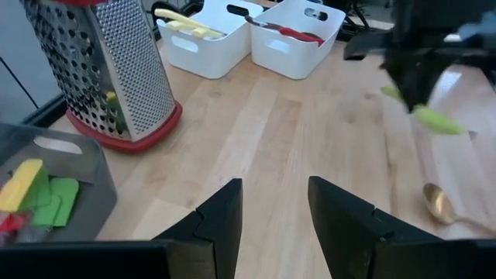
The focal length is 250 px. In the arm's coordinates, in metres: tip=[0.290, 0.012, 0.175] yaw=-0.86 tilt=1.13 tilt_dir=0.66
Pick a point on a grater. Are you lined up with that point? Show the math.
Grater: pixel (95, 37)
Where the gripper would land if lowered vertically: below the picture
Offset right in the picture ≈ -0.155 m
Offset up in the picture ≈ 0.173 m
Picture right, in the arm's axes = (cos(yaw), sin(yaw)) = (cos(-0.86), sin(-0.86)) = (0.652, -0.758)
Picture up, in the arm's axes = (-sin(yaw), cos(yaw)) = (0.758, 0.652)
Move = offset right × picture right + offset up × picture up = -0.155 × (0.652, -0.758) + 0.173 × (0.758, 0.652) = (0.030, 0.230) m
Target = tip + move = (0.290, 0.012) + (0.030, 0.230) = (0.320, 0.242) m
Length of the move = √(0.030² + 0.230²) = 0.232 m
Lined up (within 0.02 m)? 0.232 ≥ 0.02, so no
